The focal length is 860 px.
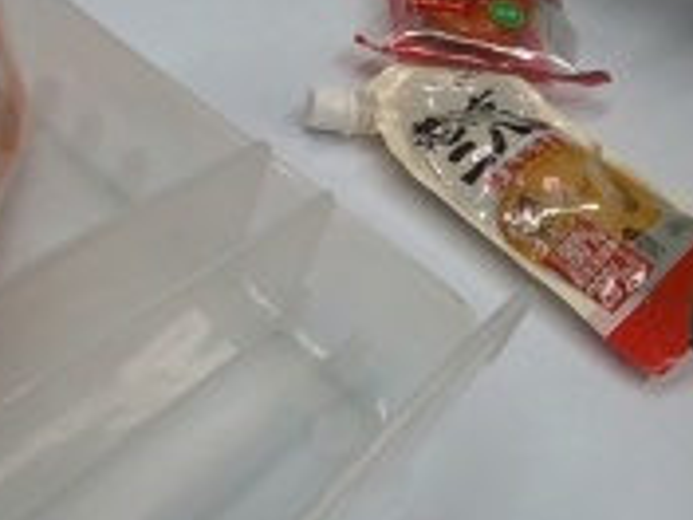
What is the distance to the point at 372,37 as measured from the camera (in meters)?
0.402

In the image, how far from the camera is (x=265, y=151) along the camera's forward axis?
9.49 inches

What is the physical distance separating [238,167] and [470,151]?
0.424 ft

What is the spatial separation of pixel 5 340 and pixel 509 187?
198mm

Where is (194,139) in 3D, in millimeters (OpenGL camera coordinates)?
(-48, 38, -265)

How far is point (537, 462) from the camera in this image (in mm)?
267

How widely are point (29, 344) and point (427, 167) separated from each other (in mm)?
173

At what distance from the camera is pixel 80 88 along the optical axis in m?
0.289

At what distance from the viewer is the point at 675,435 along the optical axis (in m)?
0.286

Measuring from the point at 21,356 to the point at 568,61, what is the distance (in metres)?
0.295

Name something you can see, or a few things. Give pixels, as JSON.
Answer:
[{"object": "clear tray", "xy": [226, 407]}]

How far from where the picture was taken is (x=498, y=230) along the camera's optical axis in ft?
1.038

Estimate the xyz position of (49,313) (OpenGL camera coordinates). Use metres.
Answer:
(-0.073, -0.013, -0.205)

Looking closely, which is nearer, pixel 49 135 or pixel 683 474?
pixel 683 474

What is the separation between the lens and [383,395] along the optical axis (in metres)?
0.260

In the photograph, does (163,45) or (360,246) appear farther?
(163,45)

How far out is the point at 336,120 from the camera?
1.109ft

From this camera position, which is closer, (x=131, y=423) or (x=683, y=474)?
(x=131, y=423)
